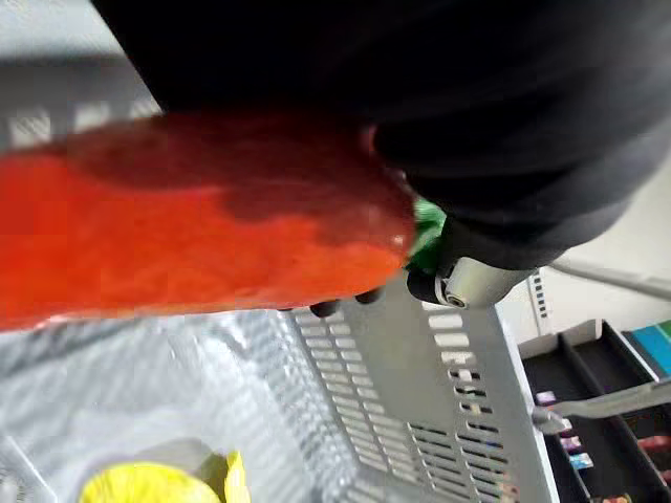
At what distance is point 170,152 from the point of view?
0.08 meters

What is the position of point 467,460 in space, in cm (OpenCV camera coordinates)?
(9.8, 15.9, 25.5)

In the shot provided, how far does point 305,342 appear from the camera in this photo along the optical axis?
0.32 m

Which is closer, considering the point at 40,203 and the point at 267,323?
the point at 40,203

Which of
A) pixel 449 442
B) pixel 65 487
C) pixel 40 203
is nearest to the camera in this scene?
pixel 40 203

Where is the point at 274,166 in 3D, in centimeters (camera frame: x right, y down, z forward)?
(-1.8, -2.4, 8.0)

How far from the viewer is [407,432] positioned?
28.4 cm

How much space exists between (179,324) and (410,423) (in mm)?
211

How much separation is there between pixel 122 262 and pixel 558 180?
4.66 inches

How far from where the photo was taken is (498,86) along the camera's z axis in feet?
0.23

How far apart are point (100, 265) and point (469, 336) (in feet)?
0.64

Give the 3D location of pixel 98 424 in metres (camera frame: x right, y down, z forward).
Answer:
(-0.163, 0.108, 0.211)

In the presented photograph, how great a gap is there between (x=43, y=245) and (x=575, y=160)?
0.13 m

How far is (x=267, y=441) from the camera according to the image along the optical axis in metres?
0.29

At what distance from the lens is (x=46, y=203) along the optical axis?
0.247ft

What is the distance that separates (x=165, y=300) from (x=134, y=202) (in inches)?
1.06

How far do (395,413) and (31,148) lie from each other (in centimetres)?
28.9

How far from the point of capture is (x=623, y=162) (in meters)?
0.09

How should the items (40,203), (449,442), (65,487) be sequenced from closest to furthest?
(40,203), (65,487), (449,442)

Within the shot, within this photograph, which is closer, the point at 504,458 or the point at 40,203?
the point at 40,203

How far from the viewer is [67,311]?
0.266 feet

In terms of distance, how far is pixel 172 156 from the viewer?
0.252 feet
